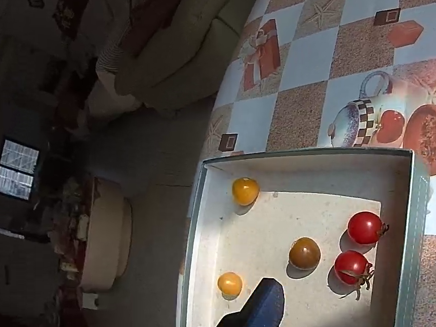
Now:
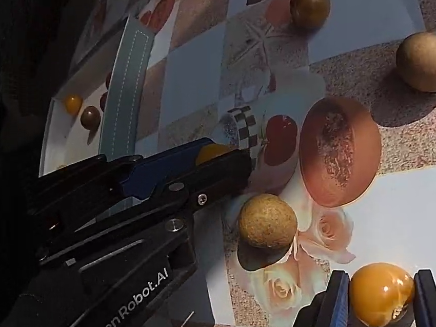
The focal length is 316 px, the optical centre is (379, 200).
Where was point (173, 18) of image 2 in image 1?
out of view
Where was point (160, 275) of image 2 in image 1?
moved
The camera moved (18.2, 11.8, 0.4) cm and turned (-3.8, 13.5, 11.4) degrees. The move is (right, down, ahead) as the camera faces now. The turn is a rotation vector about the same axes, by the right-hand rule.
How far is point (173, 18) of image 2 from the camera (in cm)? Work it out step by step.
Same point in image 1: out of view, so can't triangulate
Depth ≈ 19.6 cm
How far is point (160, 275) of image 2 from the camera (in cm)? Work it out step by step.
Same point in image 1: it moved, so can't triangulate
Depth ≈ 7.3 cm
